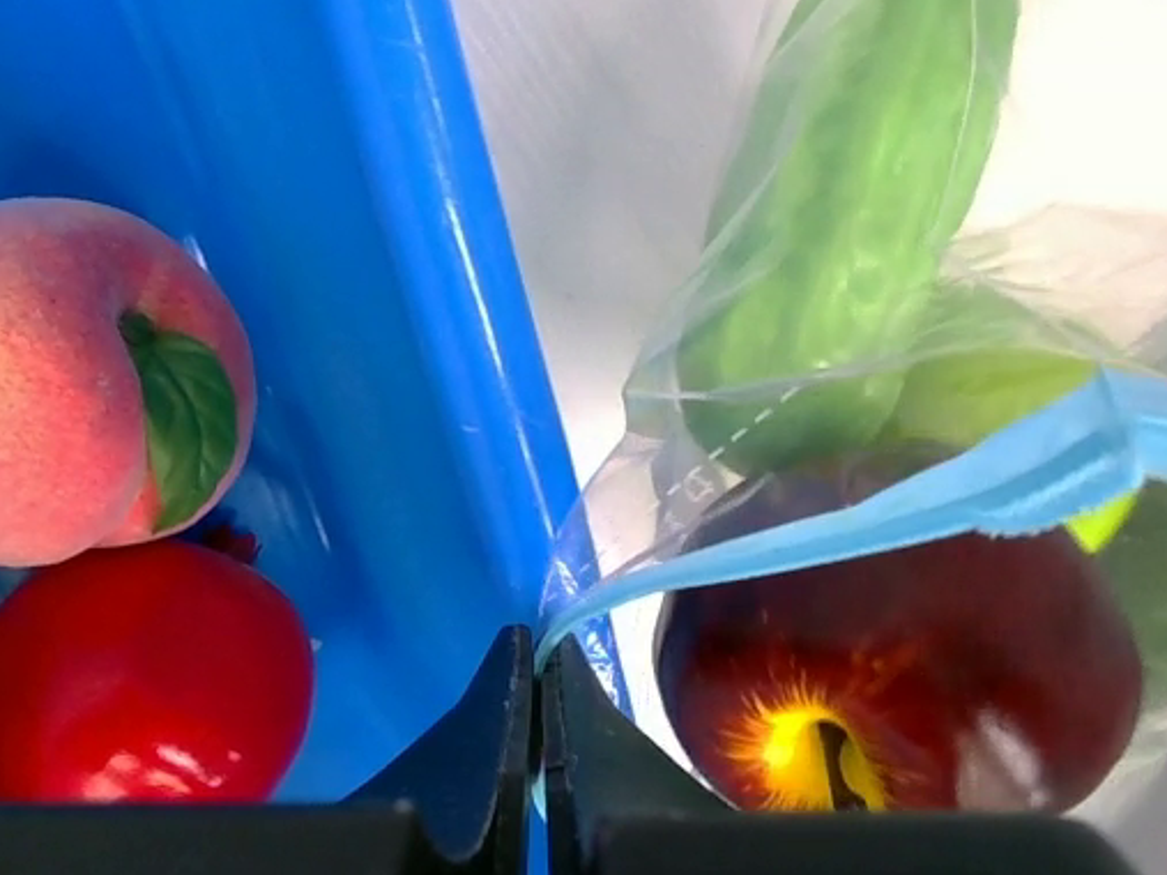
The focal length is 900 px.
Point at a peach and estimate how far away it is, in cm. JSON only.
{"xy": [37, 415], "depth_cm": 15.6}
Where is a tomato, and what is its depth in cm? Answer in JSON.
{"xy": [141, 673], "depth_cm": 18.6}
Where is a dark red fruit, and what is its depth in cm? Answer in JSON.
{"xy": [958, 673], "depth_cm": 13.7}
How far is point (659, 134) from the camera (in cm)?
26.3
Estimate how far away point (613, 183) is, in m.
0.263
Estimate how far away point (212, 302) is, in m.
0.190
